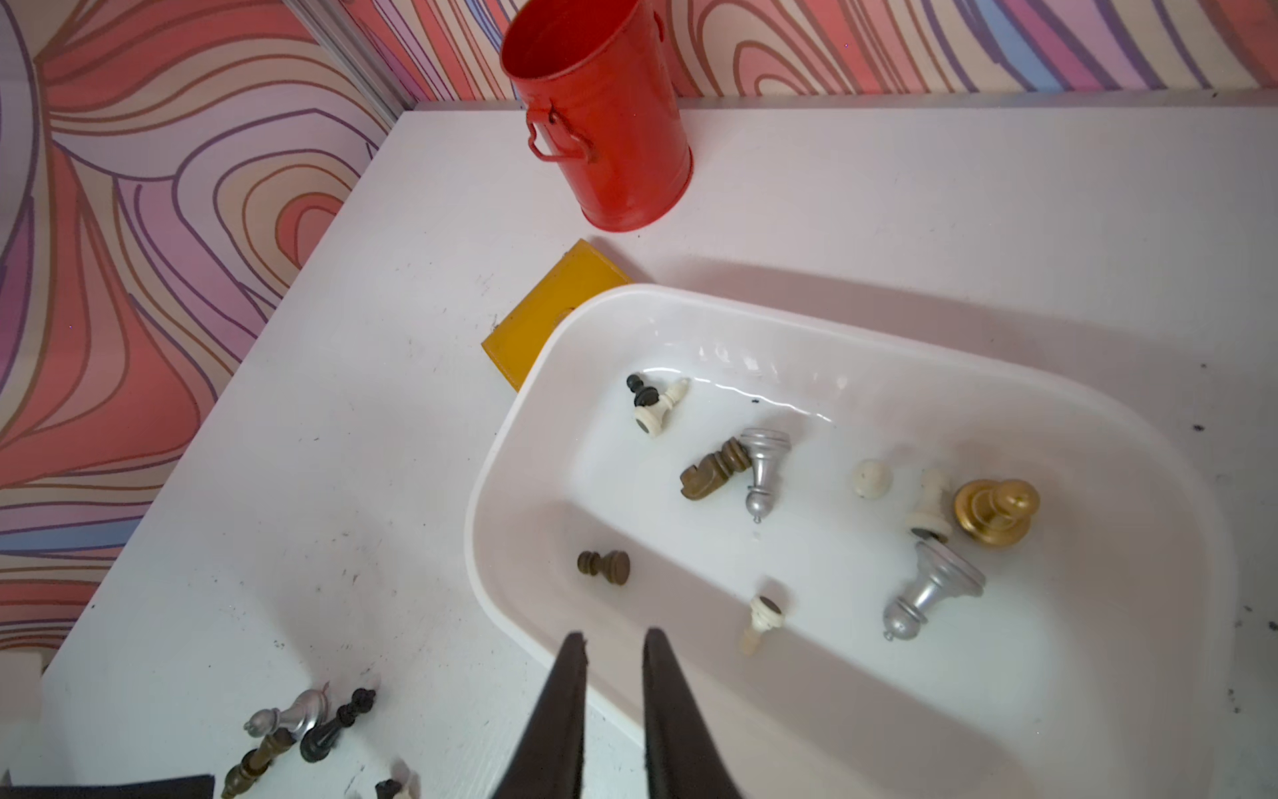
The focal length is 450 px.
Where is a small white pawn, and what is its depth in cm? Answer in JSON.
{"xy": [765, 614], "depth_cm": 20.7}
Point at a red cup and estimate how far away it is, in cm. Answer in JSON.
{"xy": [583, 62], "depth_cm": 24.7}
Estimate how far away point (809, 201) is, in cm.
29.3
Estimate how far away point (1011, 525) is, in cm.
18.3
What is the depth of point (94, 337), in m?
0.437
